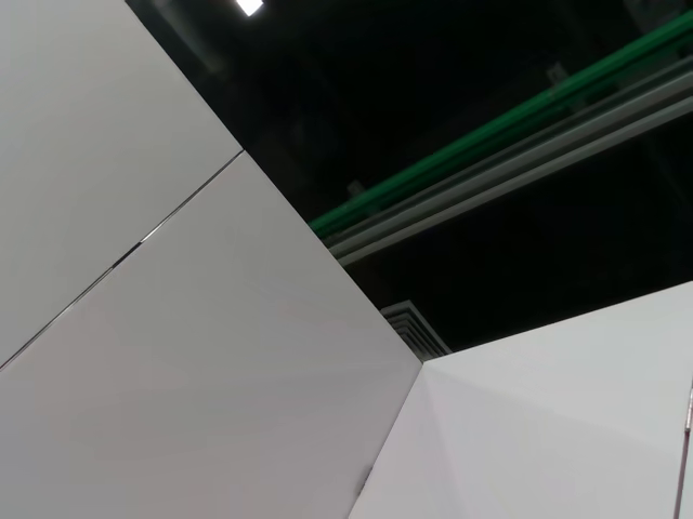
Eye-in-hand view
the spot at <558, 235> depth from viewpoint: 2.6 meters.
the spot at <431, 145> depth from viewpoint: 2.7 meters.
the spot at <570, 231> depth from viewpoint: 2.6 meters.
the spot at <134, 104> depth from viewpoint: 0.7 meters.
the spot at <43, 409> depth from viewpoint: 0.6 meters.
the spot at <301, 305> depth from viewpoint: 0.8 meters.
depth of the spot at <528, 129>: 2.3 meters.
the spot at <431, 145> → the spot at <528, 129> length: 0.5 meters.
